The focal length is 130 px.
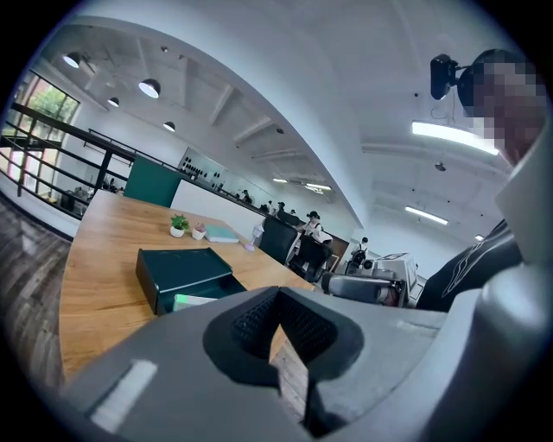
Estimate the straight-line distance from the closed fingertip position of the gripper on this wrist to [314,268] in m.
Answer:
1.99

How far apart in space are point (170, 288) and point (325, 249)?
1880 millimetres

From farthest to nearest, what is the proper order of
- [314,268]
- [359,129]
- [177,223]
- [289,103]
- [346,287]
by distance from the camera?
[359,129] > [314,268] > [289,103] > [177,223] > [346,287]

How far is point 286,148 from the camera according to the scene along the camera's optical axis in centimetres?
414.6

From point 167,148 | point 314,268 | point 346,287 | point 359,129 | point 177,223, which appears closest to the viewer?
point 346,287

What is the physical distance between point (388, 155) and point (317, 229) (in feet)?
8.20

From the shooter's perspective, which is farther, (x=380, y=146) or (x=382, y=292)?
(x=380, y=146)

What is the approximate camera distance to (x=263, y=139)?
13.623 ft

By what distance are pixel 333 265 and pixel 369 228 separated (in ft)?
6.18

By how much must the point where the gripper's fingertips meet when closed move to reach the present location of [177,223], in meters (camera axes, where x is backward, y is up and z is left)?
(-0.382, 0.047, 0.449)

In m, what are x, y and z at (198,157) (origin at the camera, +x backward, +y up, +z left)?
(-5.034, 2.913, 3.605)

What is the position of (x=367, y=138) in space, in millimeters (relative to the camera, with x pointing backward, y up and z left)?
(-2199, 1794, -1931)

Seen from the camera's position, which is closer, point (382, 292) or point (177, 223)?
point (382, 292)

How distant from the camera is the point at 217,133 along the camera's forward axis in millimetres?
4428

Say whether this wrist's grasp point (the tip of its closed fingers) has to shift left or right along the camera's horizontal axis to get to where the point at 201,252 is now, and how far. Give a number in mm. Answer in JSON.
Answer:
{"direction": "left", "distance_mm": 264}

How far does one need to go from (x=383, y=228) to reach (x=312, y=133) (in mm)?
4132

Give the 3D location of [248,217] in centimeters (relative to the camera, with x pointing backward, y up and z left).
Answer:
(-141.3, 4.9, 32.4)

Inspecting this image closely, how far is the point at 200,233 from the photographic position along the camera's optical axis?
0.60 m

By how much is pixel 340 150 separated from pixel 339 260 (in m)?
3.59

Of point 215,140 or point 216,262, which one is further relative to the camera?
point 215,140

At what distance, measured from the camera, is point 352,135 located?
2.19m

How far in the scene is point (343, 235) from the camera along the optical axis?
459.3cm

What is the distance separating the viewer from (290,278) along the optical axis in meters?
0.75

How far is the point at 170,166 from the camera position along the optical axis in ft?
13.26

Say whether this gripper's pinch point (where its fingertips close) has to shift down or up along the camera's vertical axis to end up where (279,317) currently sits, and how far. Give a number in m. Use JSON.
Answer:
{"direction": "down", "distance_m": 0.028}

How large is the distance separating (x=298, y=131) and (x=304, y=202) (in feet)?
14.01

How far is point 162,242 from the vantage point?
0.41m
